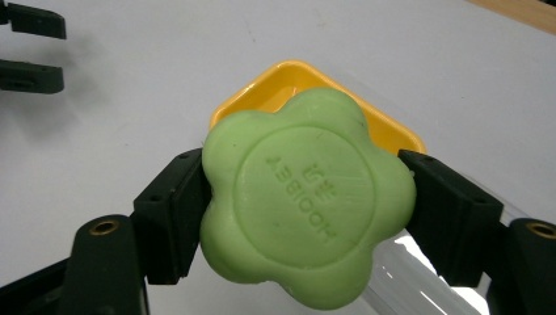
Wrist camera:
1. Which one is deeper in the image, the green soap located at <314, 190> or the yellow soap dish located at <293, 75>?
The yellow soap dish.
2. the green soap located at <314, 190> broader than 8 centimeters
No.
